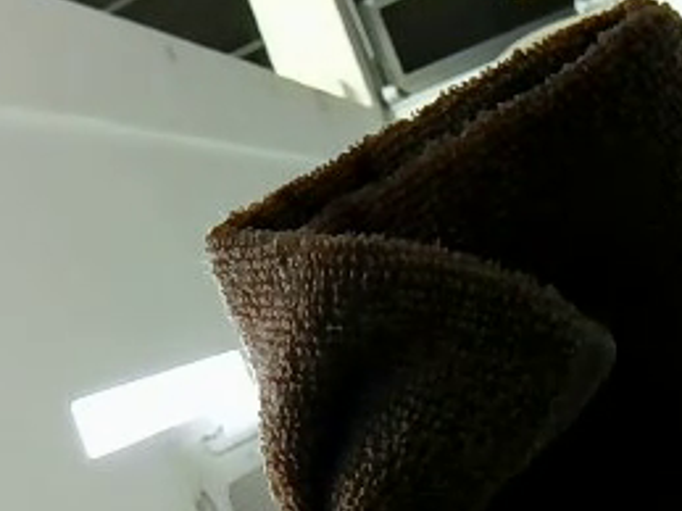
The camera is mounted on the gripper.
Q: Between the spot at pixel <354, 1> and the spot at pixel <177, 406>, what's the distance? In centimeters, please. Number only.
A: 414
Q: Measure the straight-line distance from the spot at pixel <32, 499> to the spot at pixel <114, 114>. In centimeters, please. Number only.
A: 159
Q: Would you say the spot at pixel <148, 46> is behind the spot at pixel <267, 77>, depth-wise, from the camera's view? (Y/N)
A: N
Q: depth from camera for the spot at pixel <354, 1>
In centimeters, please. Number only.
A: 663
